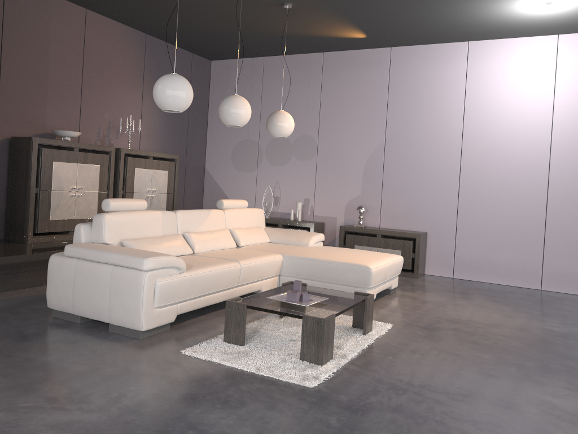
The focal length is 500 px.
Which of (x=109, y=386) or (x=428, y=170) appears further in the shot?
(x=428, y=170)

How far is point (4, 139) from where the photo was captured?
5177 millimetres

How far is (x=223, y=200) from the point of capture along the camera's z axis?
5.22 m

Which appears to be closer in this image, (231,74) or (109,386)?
(109,386)

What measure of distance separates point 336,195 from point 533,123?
265cm

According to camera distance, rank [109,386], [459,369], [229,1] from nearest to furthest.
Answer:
[109,386] → [459,369] → [229,1]

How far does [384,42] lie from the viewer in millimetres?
6558

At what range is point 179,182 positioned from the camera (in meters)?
7.65

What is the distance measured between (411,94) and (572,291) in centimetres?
306

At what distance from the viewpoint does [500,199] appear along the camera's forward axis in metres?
6.11

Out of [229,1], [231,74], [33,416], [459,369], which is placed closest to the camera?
[33,416]

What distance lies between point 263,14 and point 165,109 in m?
2.52

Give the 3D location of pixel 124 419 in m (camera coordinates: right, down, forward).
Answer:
(-0.70, 0.97, 2.14)

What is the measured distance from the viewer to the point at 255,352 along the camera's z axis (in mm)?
3055

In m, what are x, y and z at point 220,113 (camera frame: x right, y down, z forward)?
(-0.62, -0.71, 4.55)

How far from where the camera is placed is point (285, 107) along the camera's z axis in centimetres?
751

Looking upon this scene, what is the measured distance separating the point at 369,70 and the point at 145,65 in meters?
3.09

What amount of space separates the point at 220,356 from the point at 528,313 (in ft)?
10.2

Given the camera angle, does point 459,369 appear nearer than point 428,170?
Yes

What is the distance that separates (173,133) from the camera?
746cm

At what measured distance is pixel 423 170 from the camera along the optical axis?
6548 millimetres

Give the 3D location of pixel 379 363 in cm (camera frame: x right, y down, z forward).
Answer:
(55, 104, 303)

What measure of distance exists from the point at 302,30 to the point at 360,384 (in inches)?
186
